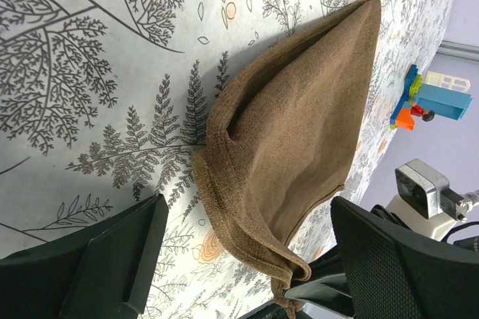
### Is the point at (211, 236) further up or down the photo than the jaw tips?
down

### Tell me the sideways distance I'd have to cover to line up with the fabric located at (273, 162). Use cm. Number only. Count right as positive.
2.0

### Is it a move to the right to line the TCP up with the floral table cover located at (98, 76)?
no

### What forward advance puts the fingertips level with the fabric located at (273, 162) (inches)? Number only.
2.4

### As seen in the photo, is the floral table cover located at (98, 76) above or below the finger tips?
above

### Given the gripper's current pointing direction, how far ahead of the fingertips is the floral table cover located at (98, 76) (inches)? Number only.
0.3

